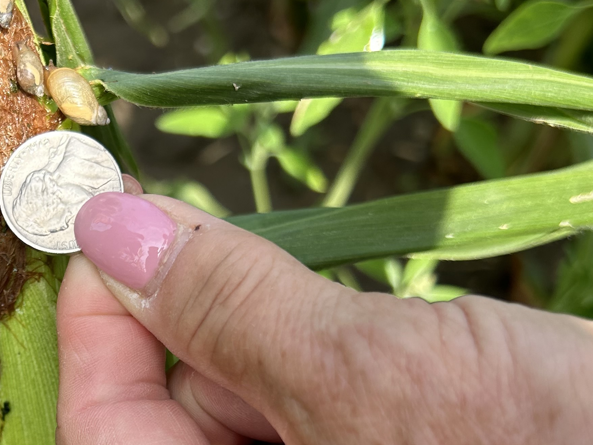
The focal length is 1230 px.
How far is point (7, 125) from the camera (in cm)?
25.3
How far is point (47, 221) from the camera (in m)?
0.26
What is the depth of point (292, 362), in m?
0.23
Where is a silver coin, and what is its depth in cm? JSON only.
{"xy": [54, 186], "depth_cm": 25.5}
